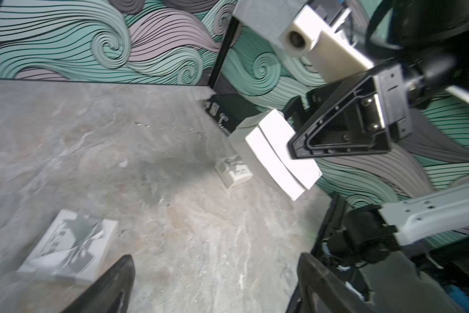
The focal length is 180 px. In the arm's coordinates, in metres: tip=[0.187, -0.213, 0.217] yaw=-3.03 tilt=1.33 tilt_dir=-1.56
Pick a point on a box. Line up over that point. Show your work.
Box: at (66, 256)
Spot straight below the gripper: below the picture
Error right in the picture: about -0.120 m
Error up in the picture: about 0.050 m
Picture right, in the arm's axes = (cos(yaw), sin(yaw)) = (cos(-3.03), sin(-3.03)) = (-0.994, -0.111)
Picture up, in the arm's axes = (-sin(yaw), cos(yaw)) = (0.111, -0.994)
Move = error right * picture right + error up * picture up = -0.120 * (-0.994, -0.111) + 0.050 * (0.111, -0.994) = (0.125, -0.036) m
Target = tip + move = (0.187, -0.213) + (0.125, -0.036) = (0.312, -0.249) m
Distance to move = sqrt(0.125^2 + (-0.036)^2) = 0.130 m
Lined up before the move (within 0.02 m)? 0.130 >= 0.02, so no
